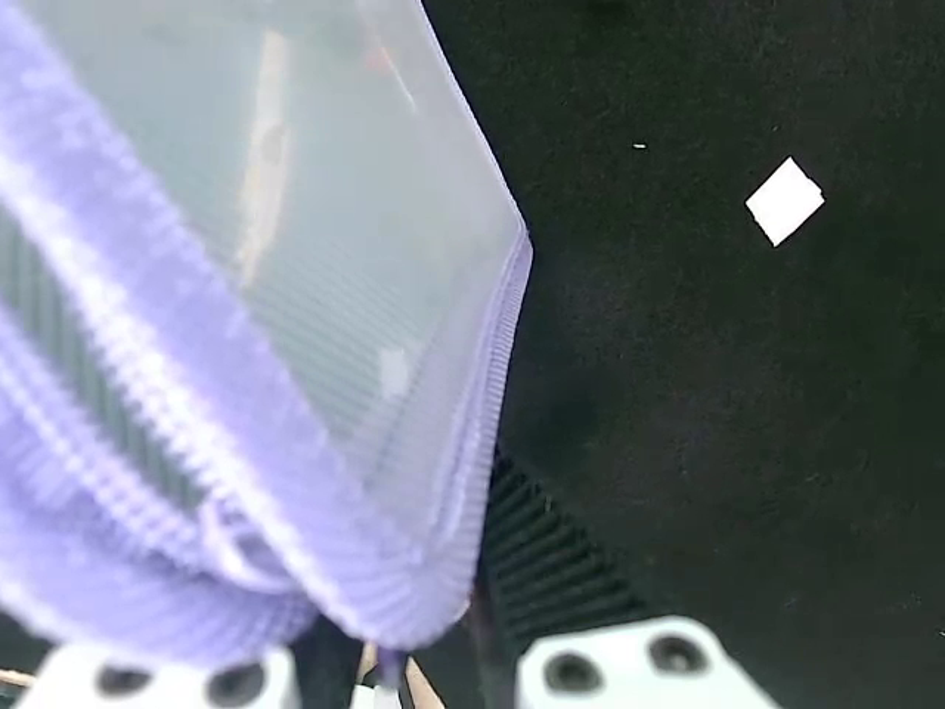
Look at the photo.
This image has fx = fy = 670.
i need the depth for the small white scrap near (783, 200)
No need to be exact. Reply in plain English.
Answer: The small white scrap near (783, 200) is at a depth of 25 centimetres.
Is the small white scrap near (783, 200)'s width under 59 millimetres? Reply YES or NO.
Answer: YES
